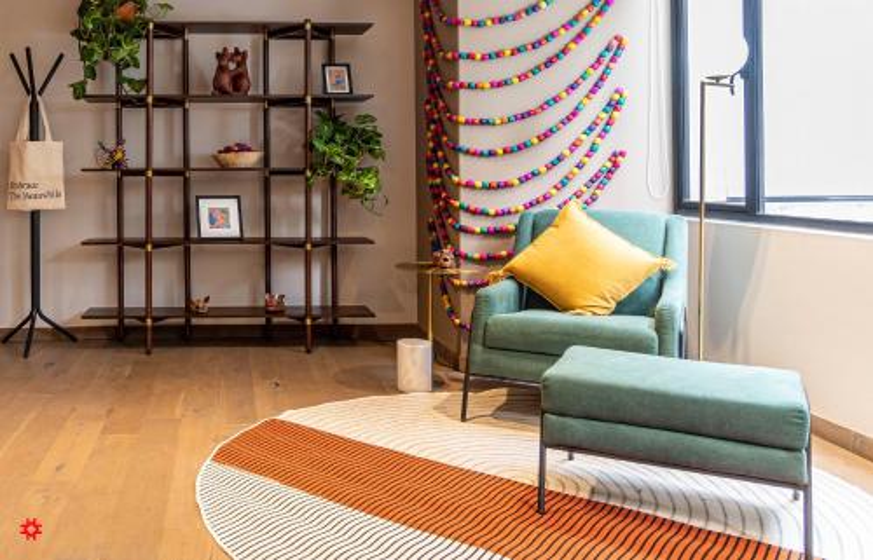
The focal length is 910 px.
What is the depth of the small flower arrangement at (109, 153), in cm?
529.3
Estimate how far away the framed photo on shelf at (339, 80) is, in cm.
539.8
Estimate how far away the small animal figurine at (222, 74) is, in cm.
529.3
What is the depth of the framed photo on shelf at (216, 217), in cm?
545.7
